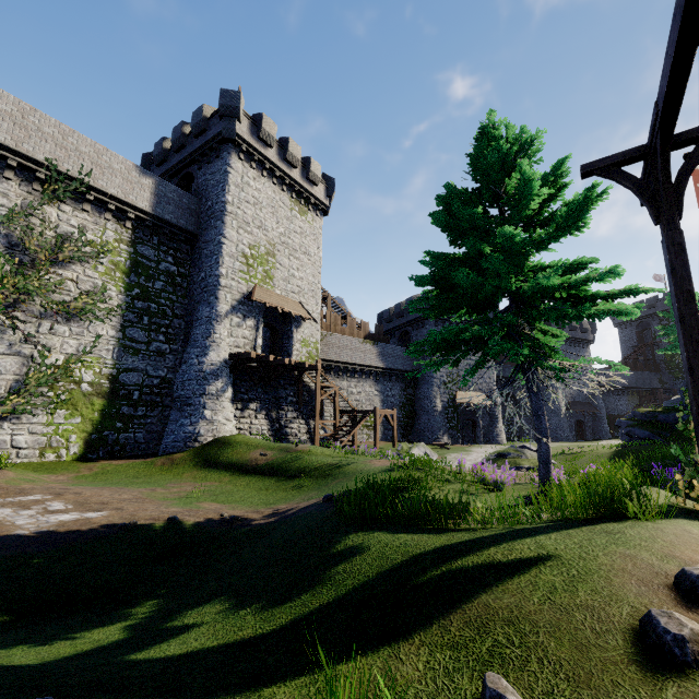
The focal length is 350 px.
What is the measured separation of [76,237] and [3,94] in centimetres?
630

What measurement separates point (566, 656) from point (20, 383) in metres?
20.7

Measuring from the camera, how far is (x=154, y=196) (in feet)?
68.4

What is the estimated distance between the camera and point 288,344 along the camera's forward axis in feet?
84.1

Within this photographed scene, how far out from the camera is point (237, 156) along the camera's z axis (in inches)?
914

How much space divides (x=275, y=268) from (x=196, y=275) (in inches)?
213

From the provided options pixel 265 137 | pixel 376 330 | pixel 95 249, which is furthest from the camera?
pixel 376 330

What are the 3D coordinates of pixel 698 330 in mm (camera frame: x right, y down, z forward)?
(5718, -313, 5727)

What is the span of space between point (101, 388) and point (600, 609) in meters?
21.2

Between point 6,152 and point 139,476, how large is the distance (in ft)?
51.2

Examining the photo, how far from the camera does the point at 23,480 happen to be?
11797 mm

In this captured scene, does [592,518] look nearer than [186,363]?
Yes

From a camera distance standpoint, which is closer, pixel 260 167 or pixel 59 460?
pixel 59 460

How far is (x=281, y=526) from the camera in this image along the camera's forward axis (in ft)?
23.7

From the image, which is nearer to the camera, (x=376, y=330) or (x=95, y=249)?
(x=95, y=249)

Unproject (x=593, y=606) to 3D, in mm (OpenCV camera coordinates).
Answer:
(1887, 1988, 2701)

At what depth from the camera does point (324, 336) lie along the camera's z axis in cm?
3180

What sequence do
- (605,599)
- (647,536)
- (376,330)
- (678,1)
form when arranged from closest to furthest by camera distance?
(605,599), (647,536), (678,1), (376,330)

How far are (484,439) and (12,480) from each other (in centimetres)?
3946

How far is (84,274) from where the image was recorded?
17.9m

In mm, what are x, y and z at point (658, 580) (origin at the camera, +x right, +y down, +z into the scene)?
(2579, 1931, 2922)

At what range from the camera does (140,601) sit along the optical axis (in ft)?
16.3

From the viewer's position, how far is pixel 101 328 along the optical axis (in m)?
18.3
